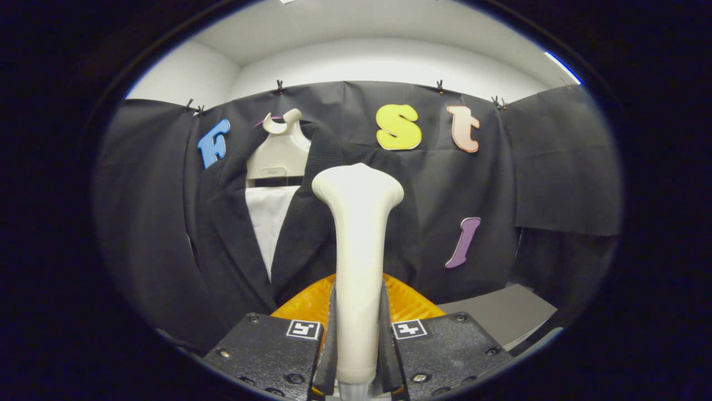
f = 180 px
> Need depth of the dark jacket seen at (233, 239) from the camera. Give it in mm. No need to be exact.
roughly 205 mm
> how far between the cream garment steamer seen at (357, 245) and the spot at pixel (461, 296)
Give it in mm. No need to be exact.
roughly 1032 mm
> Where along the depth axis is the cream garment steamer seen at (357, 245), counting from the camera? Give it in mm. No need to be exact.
roughly 117 mm
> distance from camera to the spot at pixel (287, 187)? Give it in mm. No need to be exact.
roughly 229 mm
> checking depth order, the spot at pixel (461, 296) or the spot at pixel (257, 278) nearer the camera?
the spot at pixel (257, 278)
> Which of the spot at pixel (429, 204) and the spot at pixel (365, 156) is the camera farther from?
the spot at pixel (429, 204)
